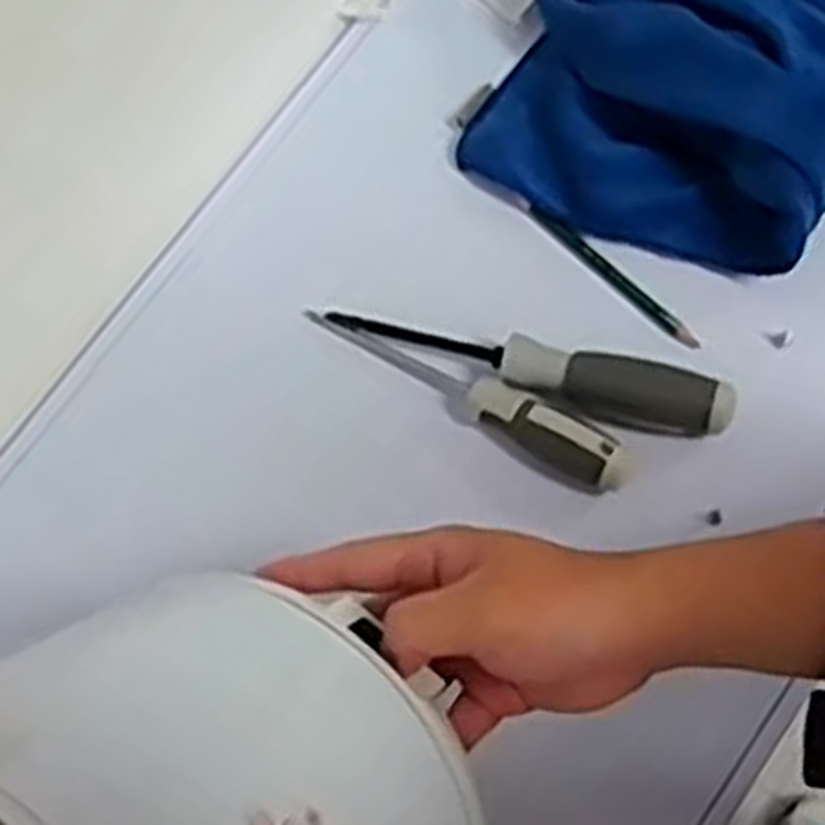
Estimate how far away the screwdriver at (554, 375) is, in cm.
65.6
